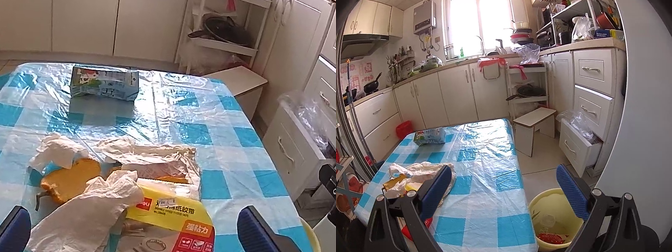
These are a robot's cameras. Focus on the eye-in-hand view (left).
Hey, how wide's the blue-green carton near 102,81?

5.7 centimetres

which is nearer, the crumpled white plastic bag near 84,233 or the blue-green carton near 102,81

the crumpled white plastic bag

Give me a length estimate for the blue-green carton near 102,81.

12.5 centimetres

